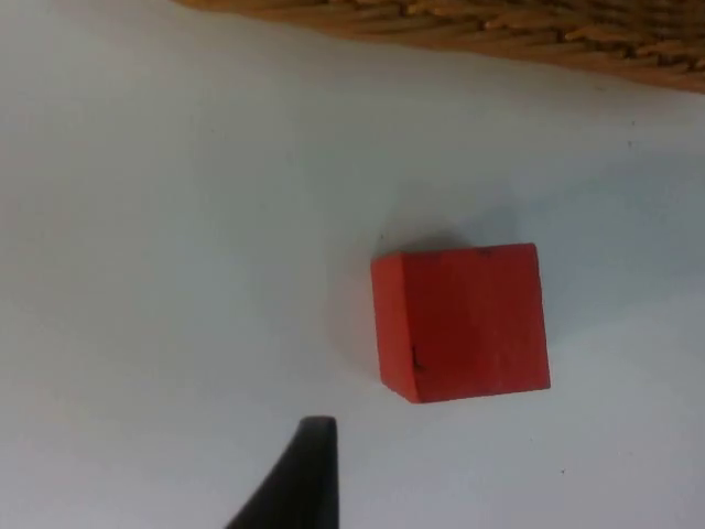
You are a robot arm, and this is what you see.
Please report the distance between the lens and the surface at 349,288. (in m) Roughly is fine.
0.26 m
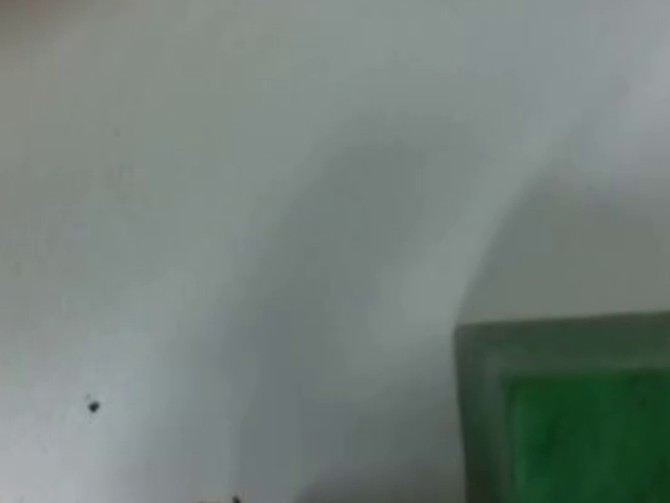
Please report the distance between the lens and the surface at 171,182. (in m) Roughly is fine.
0.13 m
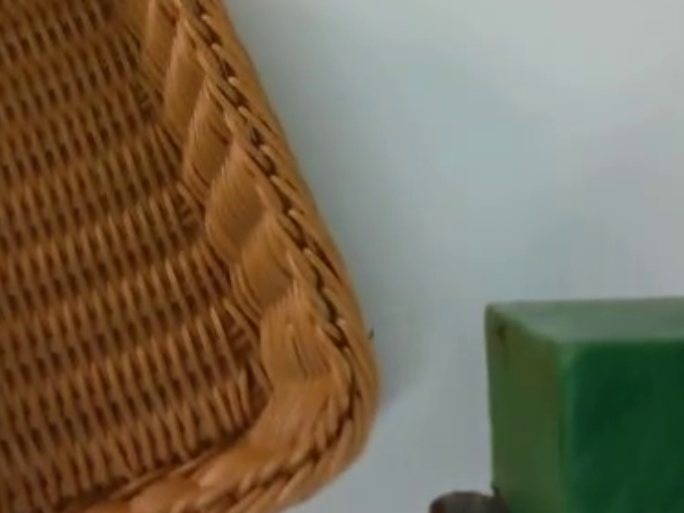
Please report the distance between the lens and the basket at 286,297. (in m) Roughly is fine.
0.34 m
